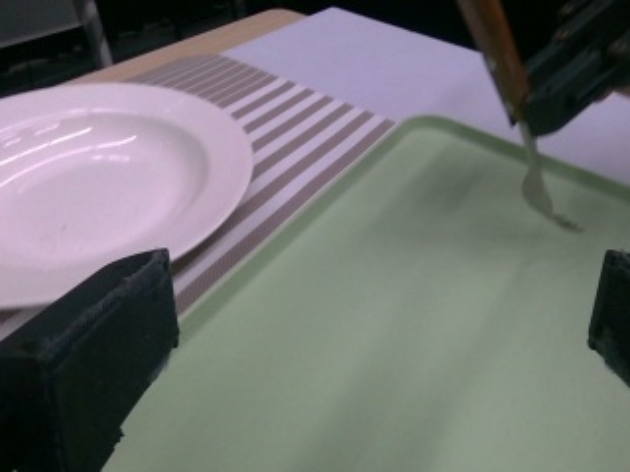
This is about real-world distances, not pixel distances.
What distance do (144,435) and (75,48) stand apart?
215.0 centimetres

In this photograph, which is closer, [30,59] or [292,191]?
[292,191]

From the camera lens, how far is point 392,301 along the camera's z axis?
247mm

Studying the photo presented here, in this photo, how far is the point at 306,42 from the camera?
0.515 metres

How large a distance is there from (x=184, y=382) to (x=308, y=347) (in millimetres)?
62

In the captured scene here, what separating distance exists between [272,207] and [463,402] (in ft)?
0.574

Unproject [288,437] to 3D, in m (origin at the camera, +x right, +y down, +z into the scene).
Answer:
(-0.012, 0.091, 0.193)

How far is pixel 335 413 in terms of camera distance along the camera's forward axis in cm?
20.1

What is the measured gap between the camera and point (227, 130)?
309 mm

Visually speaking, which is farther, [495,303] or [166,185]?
[166,185]

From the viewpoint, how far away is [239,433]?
0.635ft

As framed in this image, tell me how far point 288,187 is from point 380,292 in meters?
0.113

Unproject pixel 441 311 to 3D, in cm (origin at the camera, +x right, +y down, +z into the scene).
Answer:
(7.4, 4.4, 24.3)

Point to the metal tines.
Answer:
[548,201]

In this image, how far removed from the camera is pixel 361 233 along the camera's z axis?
0.934 feet

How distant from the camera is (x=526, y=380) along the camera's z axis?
215 mm

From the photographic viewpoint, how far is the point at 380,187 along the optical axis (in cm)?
31.9

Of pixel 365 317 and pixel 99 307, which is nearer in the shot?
pixel 99 307
